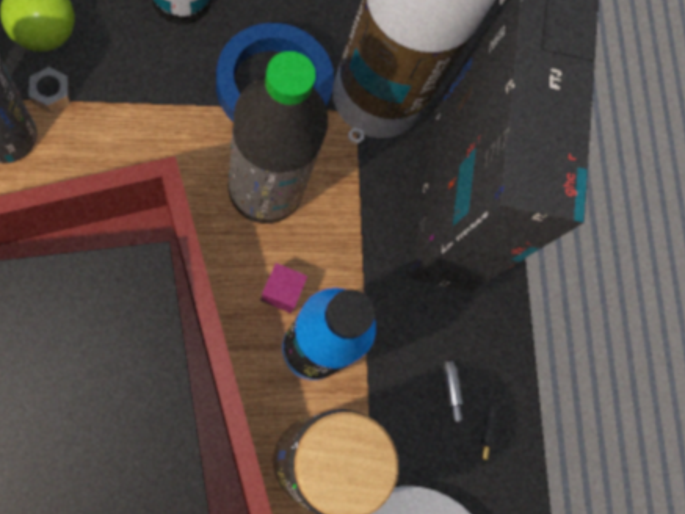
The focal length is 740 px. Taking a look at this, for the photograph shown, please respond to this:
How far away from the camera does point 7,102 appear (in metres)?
0.54

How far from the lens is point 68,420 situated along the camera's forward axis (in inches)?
18.89

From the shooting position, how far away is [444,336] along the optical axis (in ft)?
2.13

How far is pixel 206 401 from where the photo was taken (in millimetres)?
595

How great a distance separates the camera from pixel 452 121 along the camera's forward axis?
0.62 m

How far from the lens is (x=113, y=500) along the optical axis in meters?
0.48

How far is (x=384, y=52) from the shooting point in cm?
55.4

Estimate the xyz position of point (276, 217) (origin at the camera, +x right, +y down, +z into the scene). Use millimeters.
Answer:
(-57, -34, 628)

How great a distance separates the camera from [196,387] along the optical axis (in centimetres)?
59.6

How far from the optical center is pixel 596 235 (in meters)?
1.51

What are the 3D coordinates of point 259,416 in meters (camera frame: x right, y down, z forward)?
(-0.068, 0.130, 0.602)
